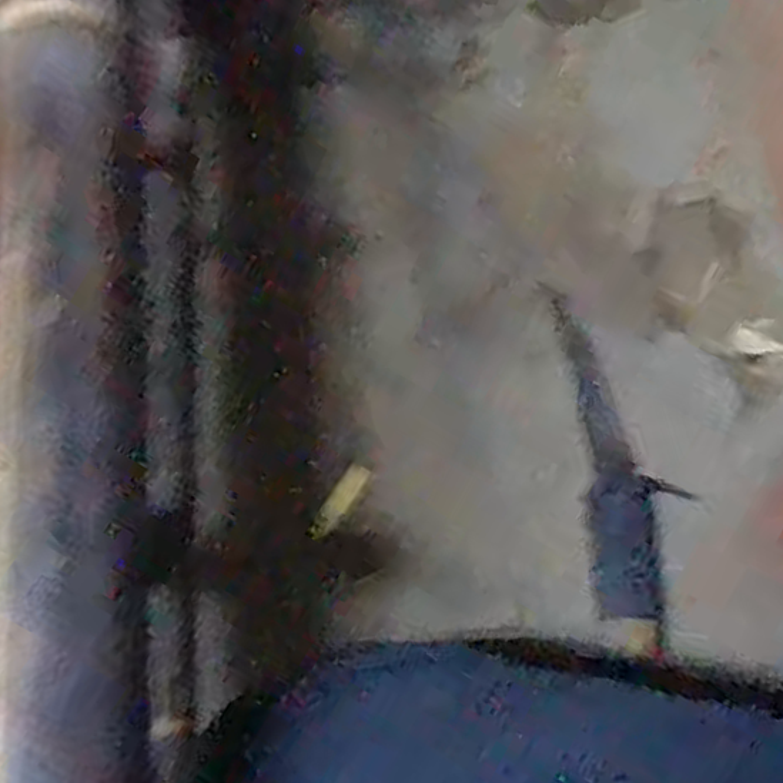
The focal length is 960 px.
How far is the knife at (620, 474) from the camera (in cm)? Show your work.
Edge pixels: (589, 332), (636, 653)
Actual size across the view: about 23.8 cm
Apparent size = sqrt((636 - 589)^2 + (653 - 332)^2) = 324 px
Distance from the camera = focal length * actual size / apparent size = 960 * 23.8 / 324 = 70.5 cm
